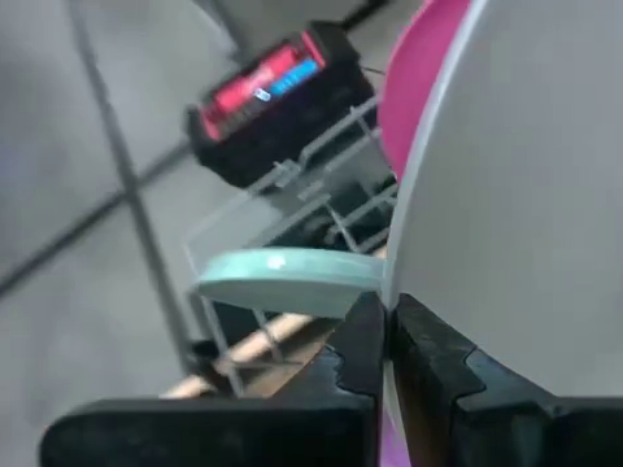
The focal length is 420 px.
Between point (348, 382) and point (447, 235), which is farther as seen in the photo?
point (447, 235)

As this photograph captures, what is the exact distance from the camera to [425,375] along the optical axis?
0.230ft

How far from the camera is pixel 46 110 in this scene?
2.151 m

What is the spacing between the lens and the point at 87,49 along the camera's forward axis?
213.8 centimetres

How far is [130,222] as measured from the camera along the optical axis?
1.753m

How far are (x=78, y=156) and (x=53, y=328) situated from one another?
758mm

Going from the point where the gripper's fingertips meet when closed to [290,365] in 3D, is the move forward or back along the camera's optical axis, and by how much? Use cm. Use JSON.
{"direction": "forward", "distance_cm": 32.9}

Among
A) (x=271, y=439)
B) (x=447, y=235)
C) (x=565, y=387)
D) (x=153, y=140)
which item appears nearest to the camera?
(x=271, y=439)

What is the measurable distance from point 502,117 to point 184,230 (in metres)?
1.607

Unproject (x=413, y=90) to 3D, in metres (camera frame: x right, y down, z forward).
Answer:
(0.078, -0.109, 0.314)

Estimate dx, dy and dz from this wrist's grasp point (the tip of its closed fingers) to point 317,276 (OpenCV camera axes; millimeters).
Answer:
(-16, 4, 126)

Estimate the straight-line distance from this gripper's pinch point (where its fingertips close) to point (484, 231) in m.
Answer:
0.036

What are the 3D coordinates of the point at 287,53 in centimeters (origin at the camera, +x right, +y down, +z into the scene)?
(-6.1, -47.6, 112.4)

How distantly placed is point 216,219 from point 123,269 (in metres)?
0.456

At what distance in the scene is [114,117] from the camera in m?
1.942

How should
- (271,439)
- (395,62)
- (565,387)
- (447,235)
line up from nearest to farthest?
(271,439)
(447,235)
(565,387)
(395,62)

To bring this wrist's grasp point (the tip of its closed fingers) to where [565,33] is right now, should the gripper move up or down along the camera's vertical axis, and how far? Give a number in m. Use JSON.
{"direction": "up", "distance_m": 0.071}

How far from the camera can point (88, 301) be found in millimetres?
1749

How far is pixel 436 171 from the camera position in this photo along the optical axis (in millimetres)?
104

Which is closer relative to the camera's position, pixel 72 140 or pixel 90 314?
pixel 90 314

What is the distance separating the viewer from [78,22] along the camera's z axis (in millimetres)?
2218

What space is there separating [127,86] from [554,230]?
2.139 m

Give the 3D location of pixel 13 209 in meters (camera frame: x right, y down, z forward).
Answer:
(-1.380, -0.111, 2.073)

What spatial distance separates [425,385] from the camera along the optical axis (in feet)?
0.231

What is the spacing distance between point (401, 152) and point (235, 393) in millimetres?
304

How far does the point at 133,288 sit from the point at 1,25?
1.897m

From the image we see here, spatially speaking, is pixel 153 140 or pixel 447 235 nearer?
pixel 447 235
